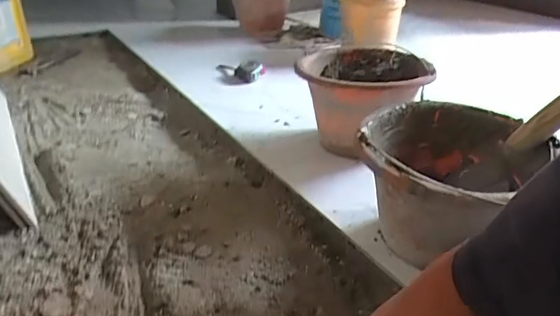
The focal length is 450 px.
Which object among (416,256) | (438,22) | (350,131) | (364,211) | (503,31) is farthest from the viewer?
(503,31)

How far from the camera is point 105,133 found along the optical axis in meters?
1.125

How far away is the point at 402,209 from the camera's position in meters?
0.562

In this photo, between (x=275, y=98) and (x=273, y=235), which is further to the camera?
(x=275, y=98)

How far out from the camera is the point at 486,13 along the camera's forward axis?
1926mm

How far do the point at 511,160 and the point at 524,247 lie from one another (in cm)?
39.9

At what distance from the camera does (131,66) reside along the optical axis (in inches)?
61.98

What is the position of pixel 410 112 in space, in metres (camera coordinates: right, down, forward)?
(0.200, -0.070, 0.689)

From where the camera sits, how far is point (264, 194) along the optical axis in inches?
33.00

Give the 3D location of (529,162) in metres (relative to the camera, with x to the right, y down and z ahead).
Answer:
(0.337, 0.007, 0.606)

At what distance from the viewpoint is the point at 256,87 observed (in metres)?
1.281

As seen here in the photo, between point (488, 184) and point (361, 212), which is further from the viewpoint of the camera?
point (361, 212)

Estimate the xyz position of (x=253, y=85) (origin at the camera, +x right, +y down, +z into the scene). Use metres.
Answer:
(-0.075, -0.204, 1.276)

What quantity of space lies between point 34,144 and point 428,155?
0.874 meters

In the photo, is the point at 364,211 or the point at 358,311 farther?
the point at 364,211

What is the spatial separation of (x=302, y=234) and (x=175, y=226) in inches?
8.61

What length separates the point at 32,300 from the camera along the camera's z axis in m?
0.628

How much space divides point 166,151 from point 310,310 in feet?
1.814

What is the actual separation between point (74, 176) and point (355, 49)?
65.2 centimetres

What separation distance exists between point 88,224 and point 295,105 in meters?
0.693

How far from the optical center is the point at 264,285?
0.666m

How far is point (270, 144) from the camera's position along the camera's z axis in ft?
3.122

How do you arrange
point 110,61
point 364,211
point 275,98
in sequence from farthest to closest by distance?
point 110,61
point 275,98
point 364,211
